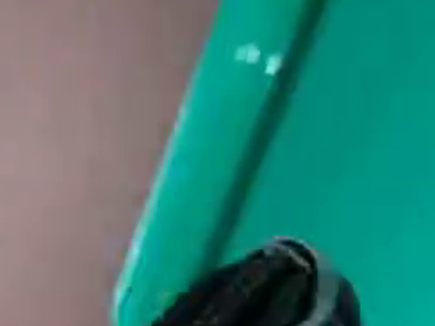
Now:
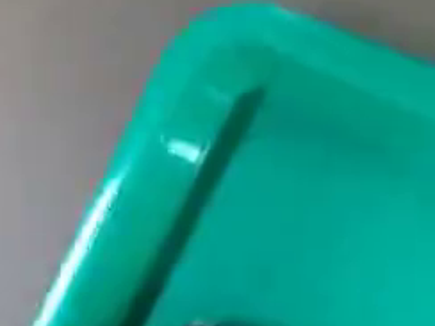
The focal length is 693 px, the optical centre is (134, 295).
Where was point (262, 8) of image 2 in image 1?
out of view
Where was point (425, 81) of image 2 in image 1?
out of view
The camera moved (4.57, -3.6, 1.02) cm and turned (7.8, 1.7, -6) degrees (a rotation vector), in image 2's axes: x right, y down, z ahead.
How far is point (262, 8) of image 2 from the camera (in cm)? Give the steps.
In image 1: out of view, so can't triangulate
Depth ≈ 25.6 cm
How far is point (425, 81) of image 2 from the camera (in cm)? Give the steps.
In image 1: out of view, so can't triangulate
Depth ≈ 23.1 cm
